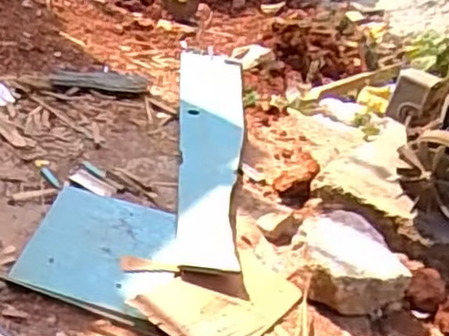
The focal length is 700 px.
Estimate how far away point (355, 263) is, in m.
0.938
